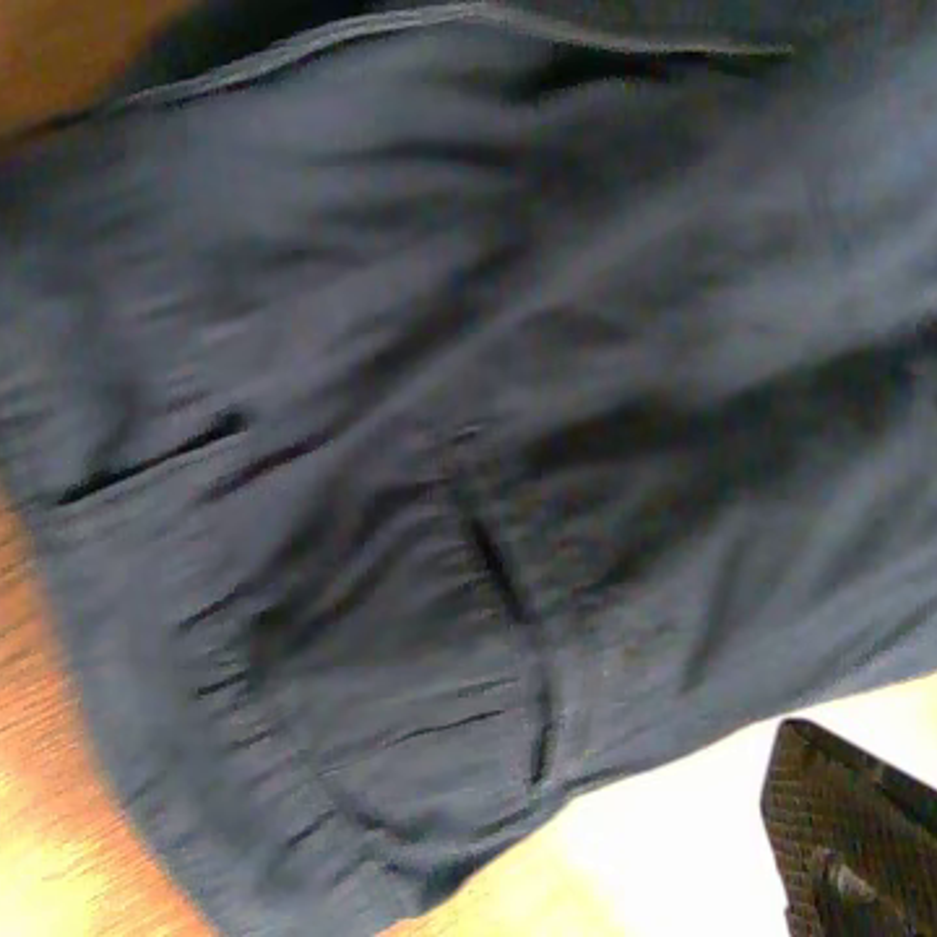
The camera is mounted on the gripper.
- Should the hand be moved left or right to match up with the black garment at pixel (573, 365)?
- Right.
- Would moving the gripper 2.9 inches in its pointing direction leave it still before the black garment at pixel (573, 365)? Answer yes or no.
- Yes.
